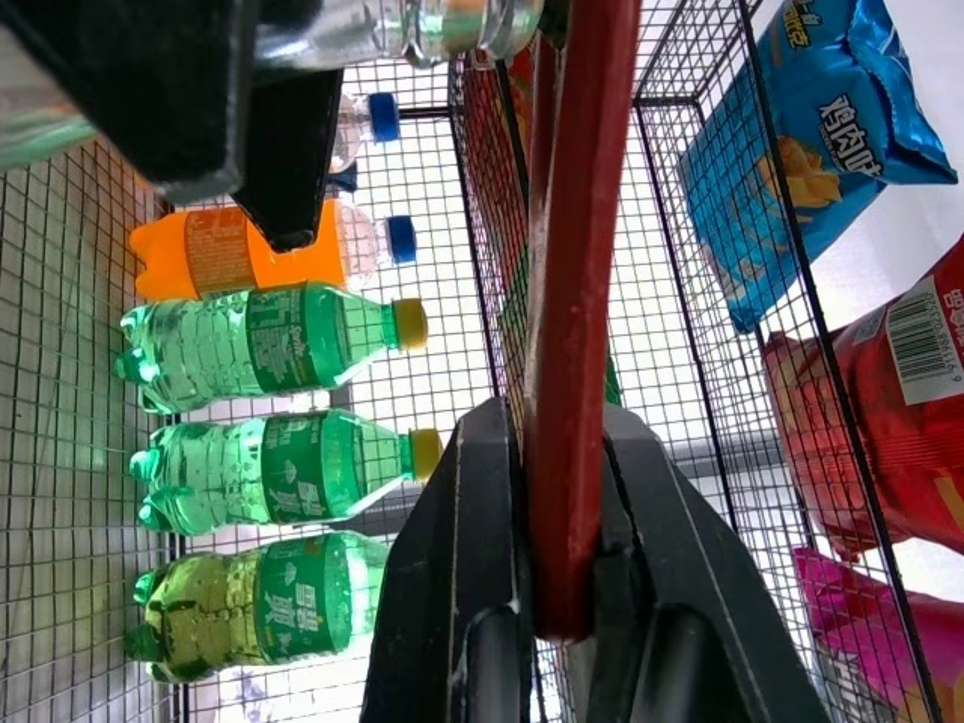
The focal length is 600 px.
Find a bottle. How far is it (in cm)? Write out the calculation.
Pixel: (309, 335)
Edges: (114, 365), (424, 321)
Apparent size = sqrt((424 - 114)**2 + (365 - 321)**2) = 313 px
Real size ~ 15.9 cm
Distance = focal length * real size / apparent size = 600 * 15.9 / 313 = 30.5 cm
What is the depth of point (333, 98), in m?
0.093
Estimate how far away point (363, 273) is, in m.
0.364
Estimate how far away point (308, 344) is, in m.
0.300
